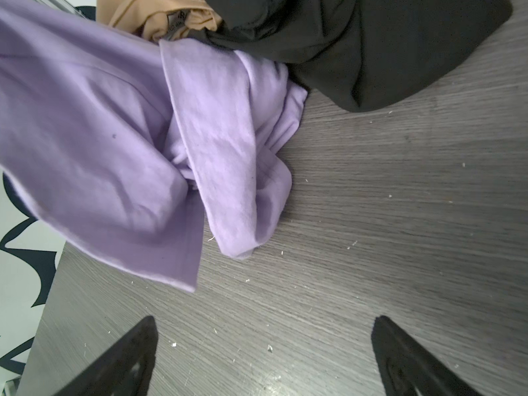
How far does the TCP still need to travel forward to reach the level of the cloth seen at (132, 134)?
8.4 cm.
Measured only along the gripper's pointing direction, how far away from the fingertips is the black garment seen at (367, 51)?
13.0 cm.
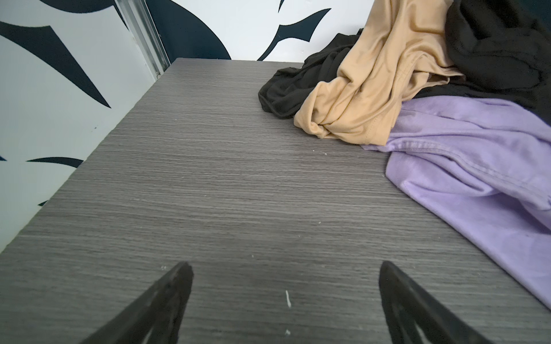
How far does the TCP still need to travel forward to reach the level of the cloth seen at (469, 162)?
9.2 cm.
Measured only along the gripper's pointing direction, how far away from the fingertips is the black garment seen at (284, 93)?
23.2 cm.
